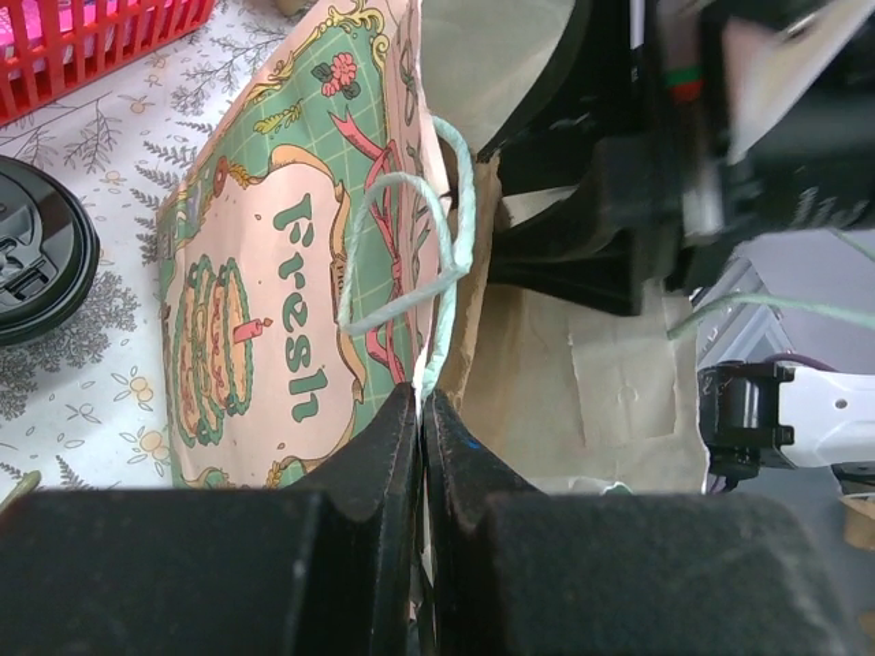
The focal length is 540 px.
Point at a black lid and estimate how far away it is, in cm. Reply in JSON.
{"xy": [49, 245], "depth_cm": 24.1}
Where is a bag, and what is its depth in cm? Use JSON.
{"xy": [271, 388], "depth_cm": 20.4}
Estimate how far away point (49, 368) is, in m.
0.318
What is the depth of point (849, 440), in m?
0.354
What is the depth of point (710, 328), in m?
0.610
